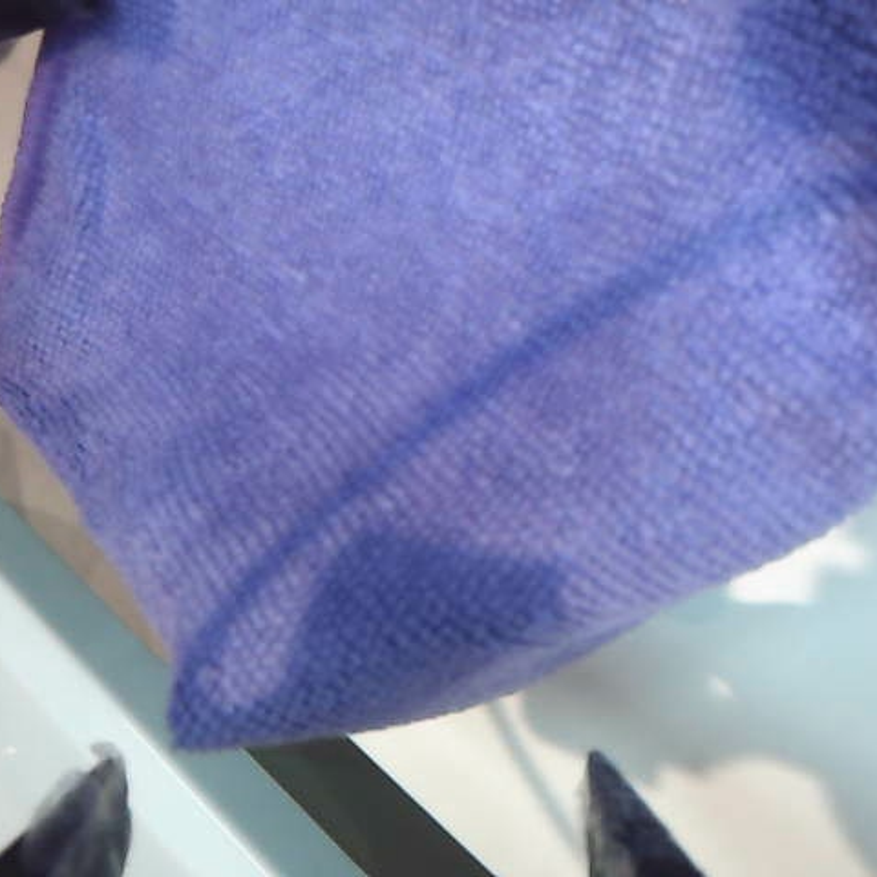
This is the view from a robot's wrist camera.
Do we move right or left to line up with the cloth at (x=463, y=349)? Right.
Please estimate how far the cloth at (x=463, y=349) lies ahead of the gripper tips along its pointing axis. (in cm) 5.5 cm.
How much higher or lower than the tool line is the cloth at (x=463, y=349), as seen by the wrist camera? (in cm) Up by 2.6 cm.
